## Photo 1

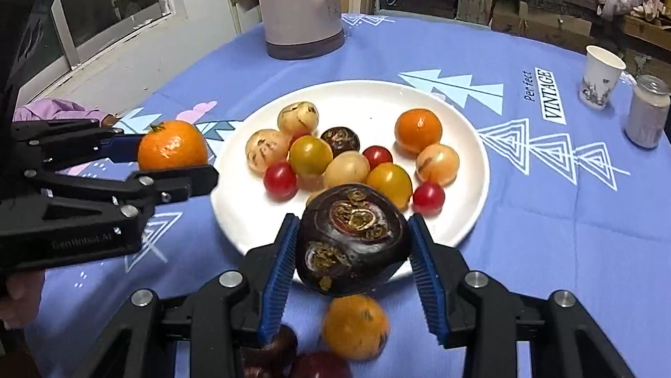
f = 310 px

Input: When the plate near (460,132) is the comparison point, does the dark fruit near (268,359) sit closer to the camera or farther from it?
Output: closer
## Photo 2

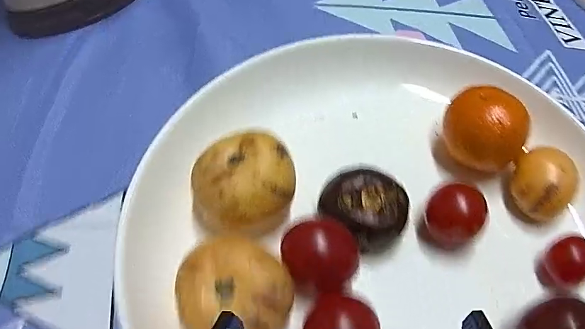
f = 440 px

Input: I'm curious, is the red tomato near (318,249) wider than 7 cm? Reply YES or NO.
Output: NO.
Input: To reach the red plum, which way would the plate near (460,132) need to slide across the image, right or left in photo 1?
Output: left
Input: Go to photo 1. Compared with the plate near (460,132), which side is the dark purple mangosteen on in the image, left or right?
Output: left
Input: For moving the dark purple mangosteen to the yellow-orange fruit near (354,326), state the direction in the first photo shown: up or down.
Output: down
